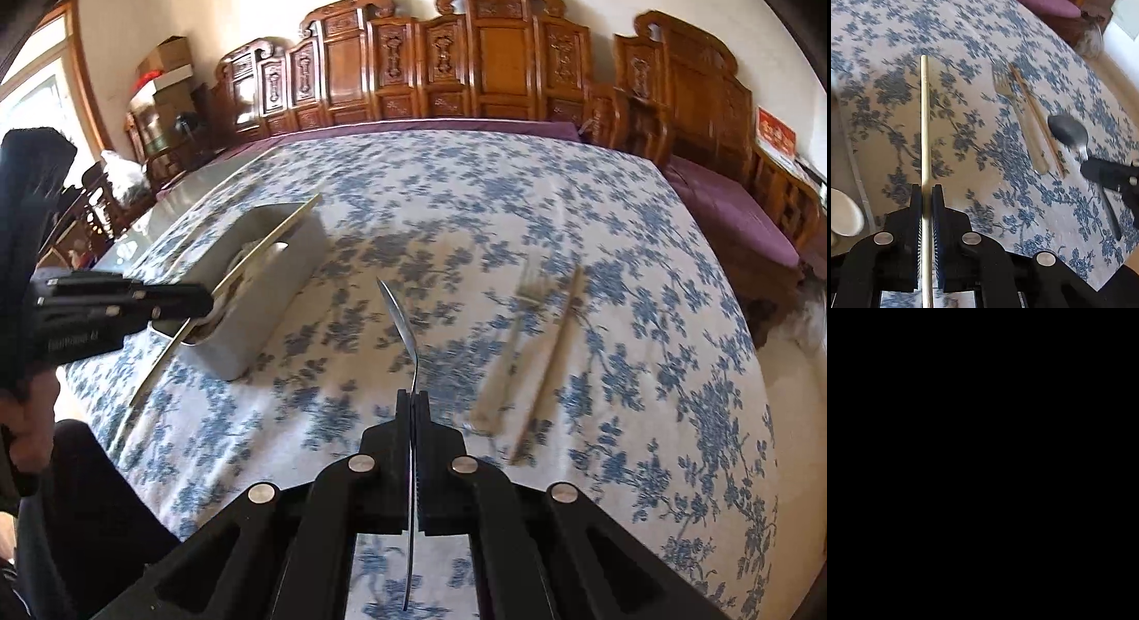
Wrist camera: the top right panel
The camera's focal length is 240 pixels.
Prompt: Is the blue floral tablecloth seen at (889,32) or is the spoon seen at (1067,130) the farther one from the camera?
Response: blue floral tablecloth

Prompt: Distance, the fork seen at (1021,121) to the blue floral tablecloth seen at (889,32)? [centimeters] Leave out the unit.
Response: 26.7

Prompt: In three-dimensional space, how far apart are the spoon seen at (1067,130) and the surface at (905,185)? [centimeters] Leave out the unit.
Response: 16.0

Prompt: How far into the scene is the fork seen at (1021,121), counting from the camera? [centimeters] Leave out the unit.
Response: 32.3

